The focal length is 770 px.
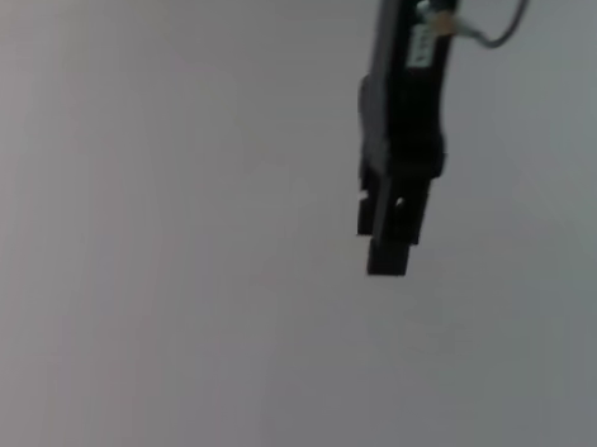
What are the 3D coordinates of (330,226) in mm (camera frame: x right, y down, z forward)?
(25, 2, 618)

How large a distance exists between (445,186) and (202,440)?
0.955 ft

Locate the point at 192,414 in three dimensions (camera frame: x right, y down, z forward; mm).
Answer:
(-77, 138, 557)

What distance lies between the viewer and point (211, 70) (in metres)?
0.69

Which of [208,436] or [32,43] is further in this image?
[32,43]

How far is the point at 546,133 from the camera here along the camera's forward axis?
692mm

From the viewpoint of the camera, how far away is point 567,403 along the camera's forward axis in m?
0.56

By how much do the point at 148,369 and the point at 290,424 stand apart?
0.11 metres

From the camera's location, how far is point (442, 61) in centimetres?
33.5

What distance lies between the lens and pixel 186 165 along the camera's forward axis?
645 millimetres

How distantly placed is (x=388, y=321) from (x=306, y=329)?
63 millimetres

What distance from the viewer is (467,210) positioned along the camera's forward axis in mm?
645

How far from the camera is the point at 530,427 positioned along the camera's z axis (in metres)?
0.54

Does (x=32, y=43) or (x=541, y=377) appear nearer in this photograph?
(x=541, y=377)

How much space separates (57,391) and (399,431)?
0.815 feet

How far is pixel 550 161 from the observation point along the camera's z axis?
2.217ft

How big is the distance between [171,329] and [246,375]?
0.07 meters

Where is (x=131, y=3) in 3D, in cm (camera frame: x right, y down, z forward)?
(-15.9, -21.0, 73.1)

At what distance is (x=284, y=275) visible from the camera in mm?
603

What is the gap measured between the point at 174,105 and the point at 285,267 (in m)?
0.18
